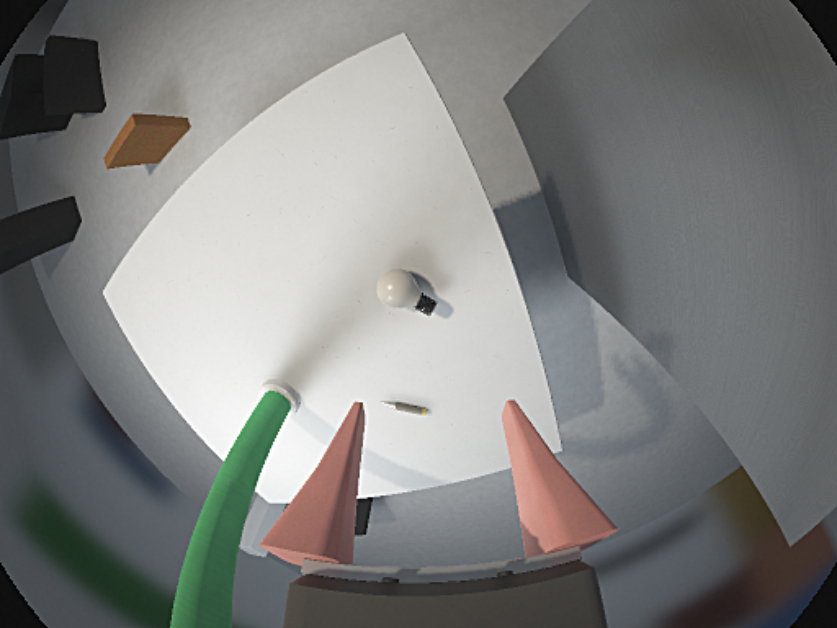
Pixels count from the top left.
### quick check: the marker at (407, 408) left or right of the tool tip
left

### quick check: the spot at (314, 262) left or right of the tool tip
left

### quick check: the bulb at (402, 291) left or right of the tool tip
left

